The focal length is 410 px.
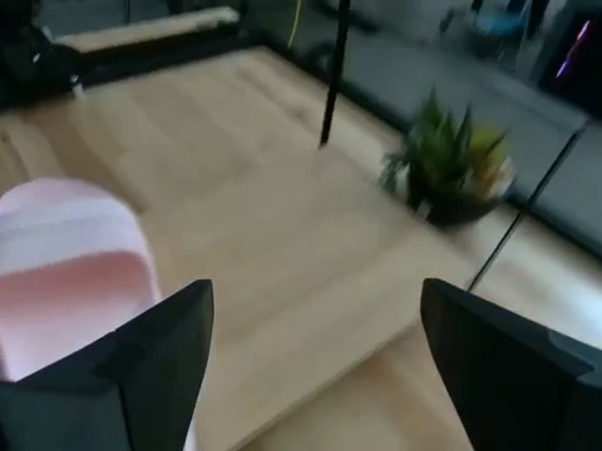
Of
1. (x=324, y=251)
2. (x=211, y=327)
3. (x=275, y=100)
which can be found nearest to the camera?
(x=211, y=327)

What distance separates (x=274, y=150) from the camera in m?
0.49

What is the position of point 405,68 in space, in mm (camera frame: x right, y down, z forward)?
(719, -1084, 2827)

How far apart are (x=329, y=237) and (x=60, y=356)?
8.30 inches

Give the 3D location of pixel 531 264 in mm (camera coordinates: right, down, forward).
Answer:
(224, 39, 404)

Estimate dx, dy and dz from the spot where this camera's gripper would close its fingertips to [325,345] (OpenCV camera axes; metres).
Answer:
(0.010, 0.061, 0.164)

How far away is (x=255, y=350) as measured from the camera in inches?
10.44

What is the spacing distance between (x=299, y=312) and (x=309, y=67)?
0.46m

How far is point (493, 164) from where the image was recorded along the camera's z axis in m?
0.38

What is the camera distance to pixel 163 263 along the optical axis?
1.004 feet

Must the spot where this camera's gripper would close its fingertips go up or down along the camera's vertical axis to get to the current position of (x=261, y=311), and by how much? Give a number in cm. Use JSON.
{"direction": "down", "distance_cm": 4.2}

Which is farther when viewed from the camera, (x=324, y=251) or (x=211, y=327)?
(x=324, y=251)

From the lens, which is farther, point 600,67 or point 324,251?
point 600,67

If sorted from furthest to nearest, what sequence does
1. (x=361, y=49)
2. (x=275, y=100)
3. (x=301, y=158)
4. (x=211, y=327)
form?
(x=361, y=49) > (x=275, y=100) > (x=301, y=158) > (x=211, y=327)

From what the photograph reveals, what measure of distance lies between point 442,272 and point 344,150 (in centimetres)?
22.9

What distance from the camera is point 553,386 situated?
0.06 metres

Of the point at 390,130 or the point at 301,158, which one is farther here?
the point at 390,130

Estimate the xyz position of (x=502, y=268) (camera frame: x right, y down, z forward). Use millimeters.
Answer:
(192, 41, 396)

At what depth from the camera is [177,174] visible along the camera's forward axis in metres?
0.45

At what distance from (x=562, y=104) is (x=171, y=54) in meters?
2.81

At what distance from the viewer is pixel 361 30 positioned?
325.9cm

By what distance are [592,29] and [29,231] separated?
3.13m

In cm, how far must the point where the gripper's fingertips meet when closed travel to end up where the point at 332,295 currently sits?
19.7

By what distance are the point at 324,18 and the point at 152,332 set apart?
377.0 centimetres

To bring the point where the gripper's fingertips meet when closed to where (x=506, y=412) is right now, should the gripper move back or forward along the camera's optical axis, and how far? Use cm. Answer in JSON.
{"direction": "back", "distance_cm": 3.5}

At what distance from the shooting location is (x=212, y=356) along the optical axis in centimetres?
25.9

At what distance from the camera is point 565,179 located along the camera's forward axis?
6.891ft
